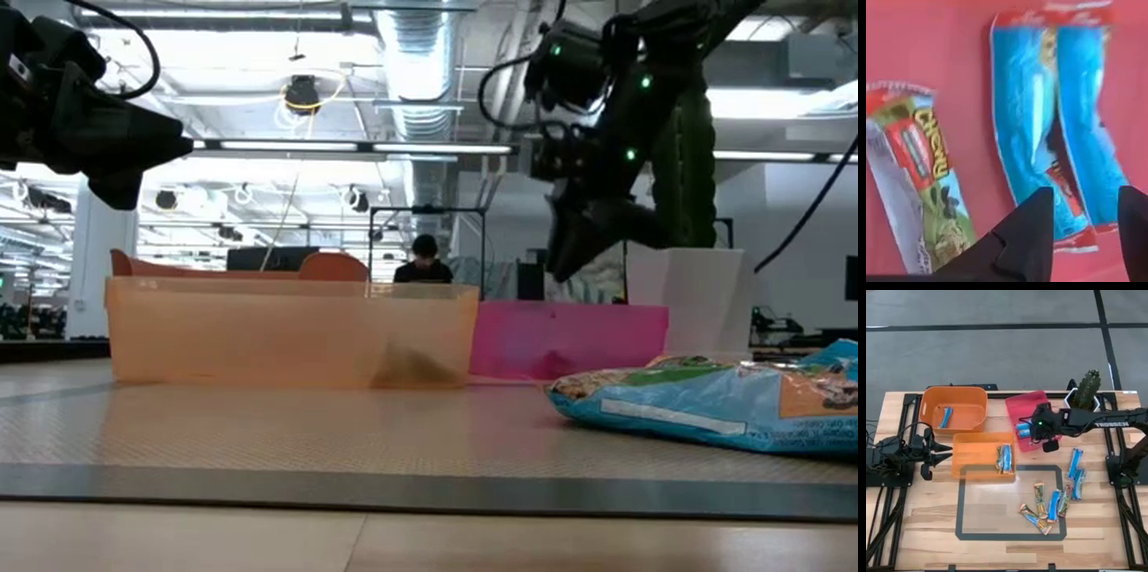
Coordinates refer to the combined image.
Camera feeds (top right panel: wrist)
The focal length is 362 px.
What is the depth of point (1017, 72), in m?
0.18
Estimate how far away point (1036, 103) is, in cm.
18.6
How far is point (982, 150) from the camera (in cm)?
19.5
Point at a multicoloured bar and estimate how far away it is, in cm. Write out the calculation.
Pixel: (914, 187)
Opposite edges: (876, 186), (948, 159)
Apparent span = √((948 - 876)² + (186 - 159)²) = 77 px
True span ≈ 3.3 cm
Distance = focal length · true span / apparent span = 362 · 3.3 / 77 = 15.5 cm
